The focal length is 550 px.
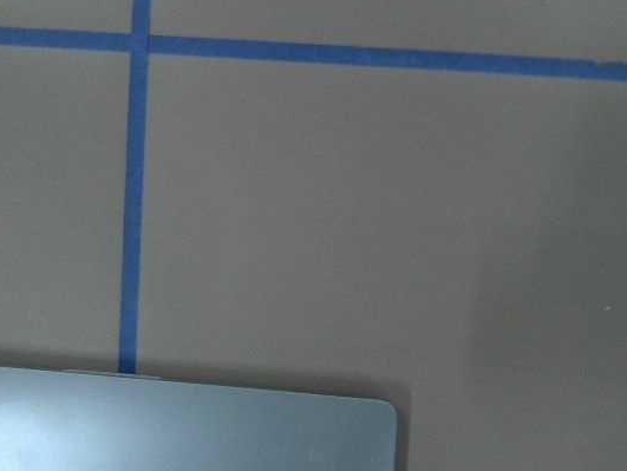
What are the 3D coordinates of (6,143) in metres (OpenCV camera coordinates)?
(-0.167, -0.050, 0.293)

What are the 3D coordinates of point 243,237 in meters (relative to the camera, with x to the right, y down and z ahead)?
(-0.037, 0.001, 0.292)

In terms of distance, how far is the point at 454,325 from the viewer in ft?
0.956

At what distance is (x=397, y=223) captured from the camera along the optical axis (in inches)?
11.37

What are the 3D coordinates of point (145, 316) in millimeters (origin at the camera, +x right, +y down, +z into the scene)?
(-92, 45, 297)

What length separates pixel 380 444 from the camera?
288 millimetres

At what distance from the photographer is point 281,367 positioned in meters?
0.296

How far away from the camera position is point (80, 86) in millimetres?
290

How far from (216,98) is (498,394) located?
216 millimetres

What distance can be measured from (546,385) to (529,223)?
0.086 meters

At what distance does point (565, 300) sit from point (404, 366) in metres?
0.090

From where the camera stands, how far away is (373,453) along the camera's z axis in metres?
0.289

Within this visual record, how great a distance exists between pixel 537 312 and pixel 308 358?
12.2 cm

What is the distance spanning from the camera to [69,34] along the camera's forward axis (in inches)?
11.34

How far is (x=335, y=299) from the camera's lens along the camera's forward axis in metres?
0.293

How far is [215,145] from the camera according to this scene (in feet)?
0.949

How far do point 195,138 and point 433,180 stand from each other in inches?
4.99

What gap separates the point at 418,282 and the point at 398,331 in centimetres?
2.8
